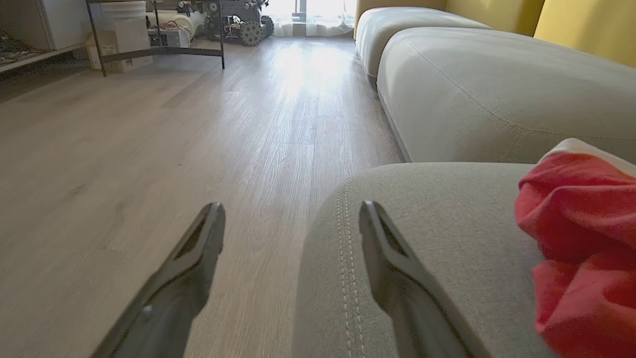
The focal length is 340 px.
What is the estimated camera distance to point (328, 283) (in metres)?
0.27

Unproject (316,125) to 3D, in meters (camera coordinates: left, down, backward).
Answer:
(0.006, -0.213, -1.347)

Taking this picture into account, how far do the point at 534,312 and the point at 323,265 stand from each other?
14.1cm

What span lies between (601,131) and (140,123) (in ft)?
4.54

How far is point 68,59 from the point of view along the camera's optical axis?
7.089ft

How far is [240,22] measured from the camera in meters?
2.94

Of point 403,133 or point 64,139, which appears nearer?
point 403,133

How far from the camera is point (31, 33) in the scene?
5.295ft

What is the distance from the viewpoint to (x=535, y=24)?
1.44 metres

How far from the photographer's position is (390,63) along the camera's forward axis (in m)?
1.23

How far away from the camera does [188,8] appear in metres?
2.88

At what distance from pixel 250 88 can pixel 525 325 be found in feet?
5.61

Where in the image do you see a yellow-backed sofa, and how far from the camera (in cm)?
(626,13), 94.4 cm

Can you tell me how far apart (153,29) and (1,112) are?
49.70 inches

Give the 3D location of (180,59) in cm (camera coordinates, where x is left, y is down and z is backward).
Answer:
(99.4, -86.4, -234.6)

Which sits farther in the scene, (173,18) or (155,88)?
(173,18)

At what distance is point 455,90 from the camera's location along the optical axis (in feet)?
2.33
